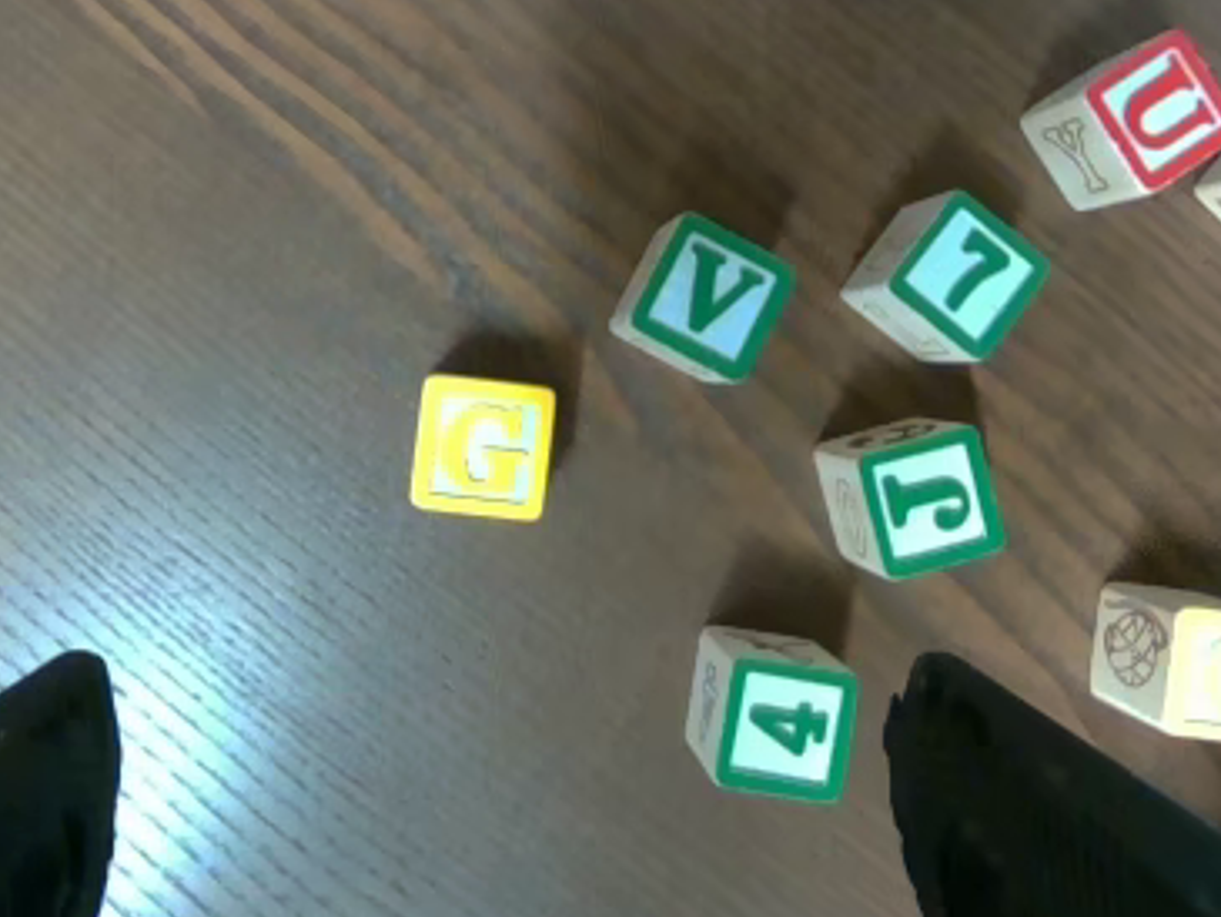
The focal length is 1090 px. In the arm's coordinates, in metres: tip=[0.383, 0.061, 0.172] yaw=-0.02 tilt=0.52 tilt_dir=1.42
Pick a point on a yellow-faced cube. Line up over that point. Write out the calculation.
Yellow-faced cube: pixel (483, 433)
Where the gripper would land: (440, 519)
Offset right in the picture ~ 0.010 m
Offset up in the picture ~ 0.019 m
Picture right, in the arm's axes = (cos(yaw), sin(yaw)) = (cos(-0.02), sin(-0.02)) = (1.000, -0.020)
Picture up, in the arm's axes = (-sin(yaw), cos(yaw)) = (0.020, 1.000)
Move = offset right * picture right + offset up * picture up = 0.010 * (1.000, -0.020) + 0.019 * (0.020, 1.000) = (0.010, 0.019) m
New position = tip + move = (0.383, 0.061) + (0.010, 0.019) = (0.393, 0.080) m
Distance to move = sqrt(0.010**2 + 0.019**2) = 0.021 m
Lined up to begin with (within 0.02 m)? 0.021 >= 0.02, so no
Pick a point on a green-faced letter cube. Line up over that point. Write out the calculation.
Green-faced letter cube: pixel (908, 480)
Where the gripper would land: (440, 519)
Offset right in the picture ~ 0.108 m
Offset up in the picture ~ 0.009 m
Picture right, in the arm's axes = (cos(yaw), sin(yaw)) = (cos(-0.02), sin(-0.02)) = (1.000, -0.020)
Picture up, in the arm's axes = (-sin(yaw), cos(yaw)) = (0.020, 1.000)
Move = offset right * picture right + offset up * picture up = 0.108 * (1.000, -0.020) + 0.009 * (0.020, 1.000) = (0.108, 0.007) m
New position = tip + move = (0.383, 0.061) + (0.108, 0.007) = (0.491, 0.068) m
Distance to move = sqrt(0.108**2 + 0.007**2) = 0.108 m
Lined up to begin with (within 0.02 m)? 0.108 >= 0.02, so no
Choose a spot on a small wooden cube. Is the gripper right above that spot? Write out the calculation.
Small wooden cube: pixel (774, 694)
Where the gripper would land: (440, 519)
Offset right in the picture ~ 0.077 m
Offset up in the picture ~ -0.039 m
Picture right, in the arm's axes = (cos(yaw), sin(yaw)) = (cos(-0.02), sin(-0.02)) = (1.000, -0.020)
Picture up, in the arm's axes = (-sin(yaw), cos(yaw)) = (0.020, 1.000)
Move = offset right * picture right + offset up * picture up = 0.077 * (1.000, -0.020) + (-0.039) * (0.020, 1.000) = (0.076, -0.041) m
New position = tip + move = (0.383, 0.061) + (0.076, -0.041) = (0.459, 0.020) m
Distance to move = sqrt(0.076**2 + (-0.041)**2) = 0.086 m
Lined up (within 0.02 m)? 0.086 >= 0.02, so no
